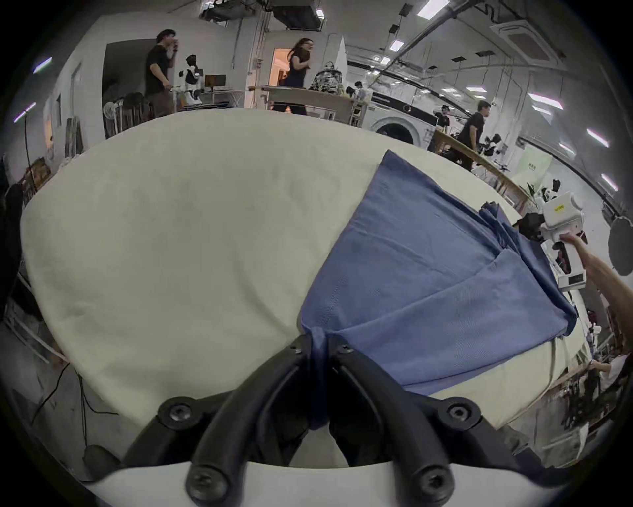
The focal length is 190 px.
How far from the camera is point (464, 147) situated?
3.731 ft

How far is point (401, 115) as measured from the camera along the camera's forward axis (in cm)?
111.3

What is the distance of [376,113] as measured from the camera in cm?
115.6

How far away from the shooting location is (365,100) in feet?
3.686

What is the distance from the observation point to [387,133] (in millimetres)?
1281

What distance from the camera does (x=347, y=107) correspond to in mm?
1247

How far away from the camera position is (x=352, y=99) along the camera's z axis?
116.5 centimetres

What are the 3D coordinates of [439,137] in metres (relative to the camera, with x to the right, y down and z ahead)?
(1.052, -1.001, 1.184)

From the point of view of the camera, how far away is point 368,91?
3.533 feet

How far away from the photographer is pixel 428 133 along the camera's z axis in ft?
3.816
